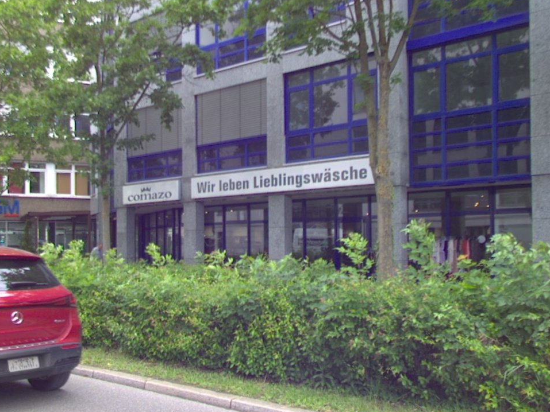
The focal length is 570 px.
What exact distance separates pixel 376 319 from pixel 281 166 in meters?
12.8

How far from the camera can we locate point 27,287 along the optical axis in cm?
450

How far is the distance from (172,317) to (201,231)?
13.4 meters

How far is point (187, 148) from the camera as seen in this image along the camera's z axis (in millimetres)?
20439

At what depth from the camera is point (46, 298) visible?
14.1 ft

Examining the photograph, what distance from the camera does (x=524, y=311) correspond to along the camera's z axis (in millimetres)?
4969

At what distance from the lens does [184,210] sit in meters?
24.0

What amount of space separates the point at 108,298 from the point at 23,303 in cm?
84

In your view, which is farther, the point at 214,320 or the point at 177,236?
the point at 177,236

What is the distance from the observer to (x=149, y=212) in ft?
85.2

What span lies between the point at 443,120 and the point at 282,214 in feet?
17.3

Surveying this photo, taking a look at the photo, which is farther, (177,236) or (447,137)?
(177,236)

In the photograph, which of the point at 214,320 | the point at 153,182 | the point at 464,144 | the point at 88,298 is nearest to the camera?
the point at 88,298

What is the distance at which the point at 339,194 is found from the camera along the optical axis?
18.9m

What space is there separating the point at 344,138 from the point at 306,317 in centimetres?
1123

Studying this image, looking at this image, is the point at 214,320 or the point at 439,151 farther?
the point at 439,151

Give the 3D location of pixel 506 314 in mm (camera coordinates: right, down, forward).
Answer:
(1912, 887, 4986)

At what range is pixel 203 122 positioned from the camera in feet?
65.8

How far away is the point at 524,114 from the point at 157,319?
11.4 m

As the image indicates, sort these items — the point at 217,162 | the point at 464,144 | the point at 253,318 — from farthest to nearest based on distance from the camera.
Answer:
1. the point at 217,162
2. the point at 464,144
3. the point at 253,318

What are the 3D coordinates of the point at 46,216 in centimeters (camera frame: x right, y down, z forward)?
(-1096, 45, 2656)

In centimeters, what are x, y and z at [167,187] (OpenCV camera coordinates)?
(-393, -64, 2061)

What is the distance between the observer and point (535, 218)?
1685cm
